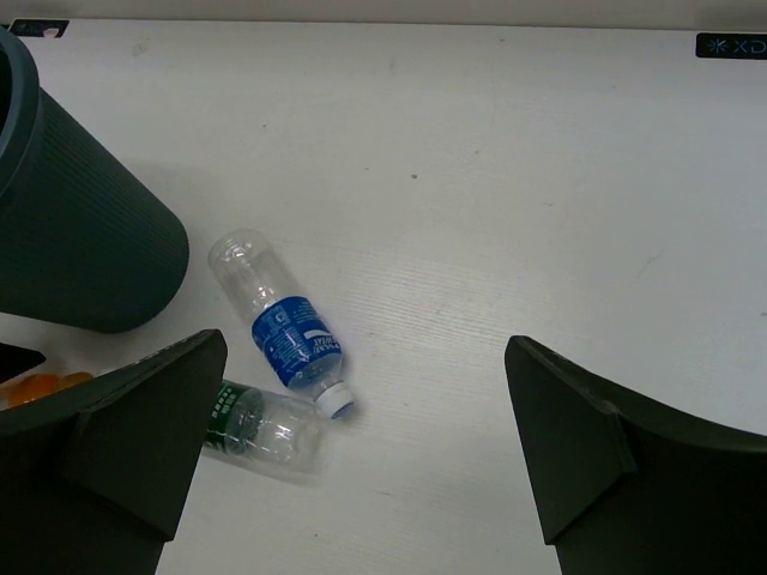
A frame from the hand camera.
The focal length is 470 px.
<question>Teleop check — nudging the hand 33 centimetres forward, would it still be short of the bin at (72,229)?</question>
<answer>nope</answer>
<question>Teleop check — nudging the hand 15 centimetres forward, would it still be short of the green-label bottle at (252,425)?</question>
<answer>nope</answer>
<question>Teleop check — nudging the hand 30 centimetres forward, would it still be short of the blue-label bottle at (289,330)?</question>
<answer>nope</answer>
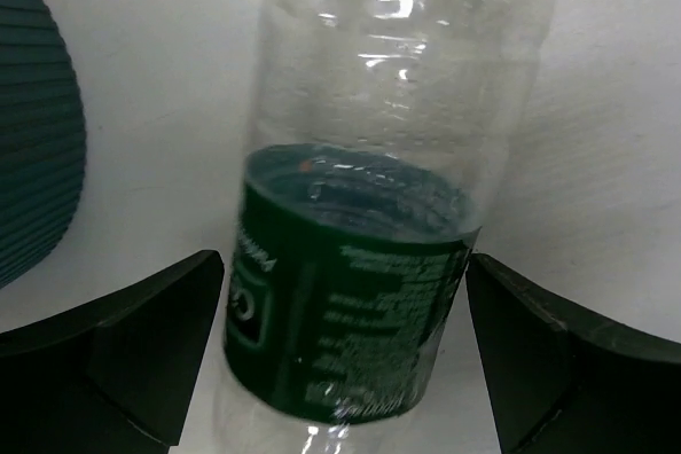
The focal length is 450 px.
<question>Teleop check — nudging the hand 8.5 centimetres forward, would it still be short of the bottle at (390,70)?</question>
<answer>nope</answer>
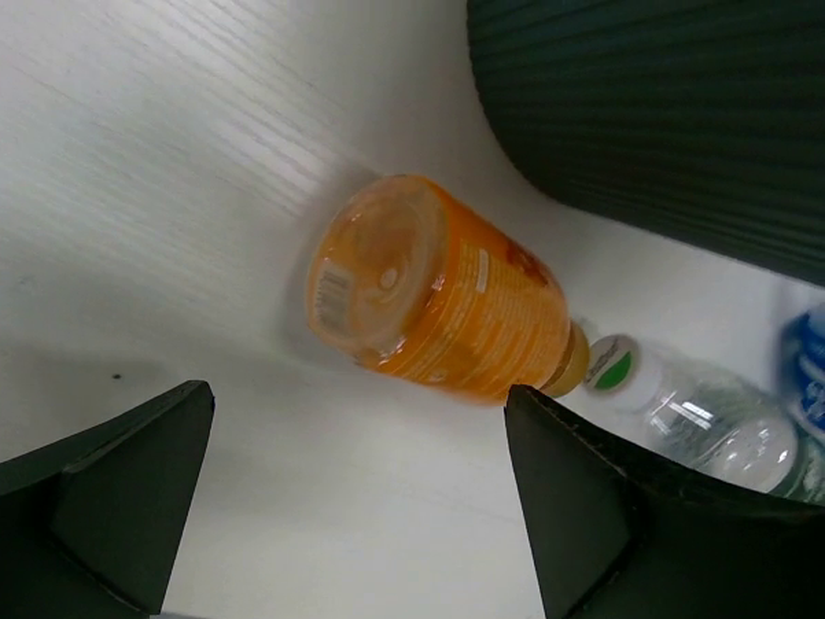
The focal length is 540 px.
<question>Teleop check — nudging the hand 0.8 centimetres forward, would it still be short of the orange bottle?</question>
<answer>yep</answer>
